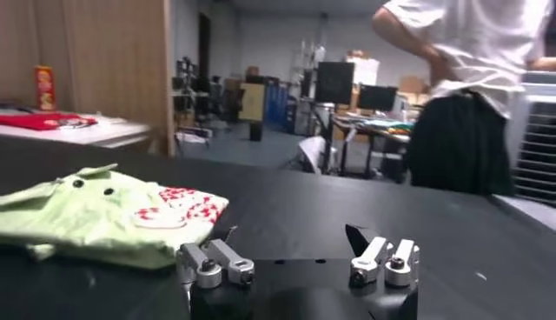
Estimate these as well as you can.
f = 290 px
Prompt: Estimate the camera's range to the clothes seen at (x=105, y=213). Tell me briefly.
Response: Maybe 0.345 meters.

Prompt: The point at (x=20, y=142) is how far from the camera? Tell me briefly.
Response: Estimated at 0.771 meters.

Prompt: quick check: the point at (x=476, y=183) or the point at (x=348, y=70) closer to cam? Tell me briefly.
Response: The point at (x=476, y=183) is the nearer one.

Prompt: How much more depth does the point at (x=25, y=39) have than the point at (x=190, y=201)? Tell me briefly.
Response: Approximately 1.255 meters.

